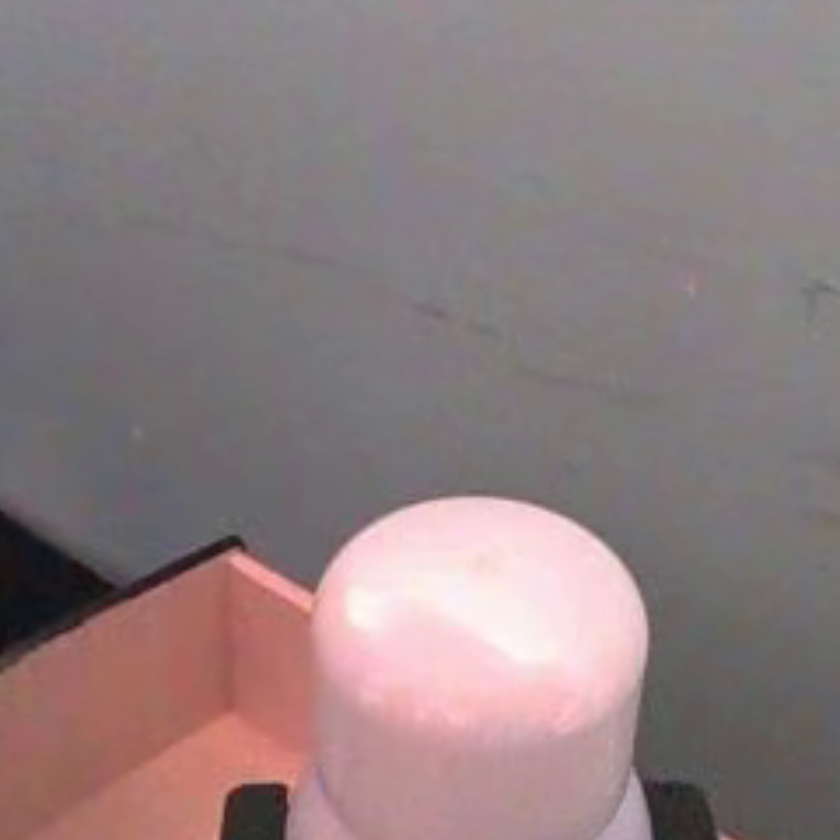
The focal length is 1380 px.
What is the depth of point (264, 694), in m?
0.383
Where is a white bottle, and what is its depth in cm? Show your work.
Location: (467, 838)
Opposite edges: (291, 817), (644, 811)
Span in pixels = √((644 − 291)² + (817 − 811)²) = 353 px
Physical span ≈ 3.7 cm
Distance = focal length × physical span / span in pixels = 1380 × 3.7 / 353 = 14.5 cm
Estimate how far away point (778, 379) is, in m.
0.348
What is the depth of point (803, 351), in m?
0.340
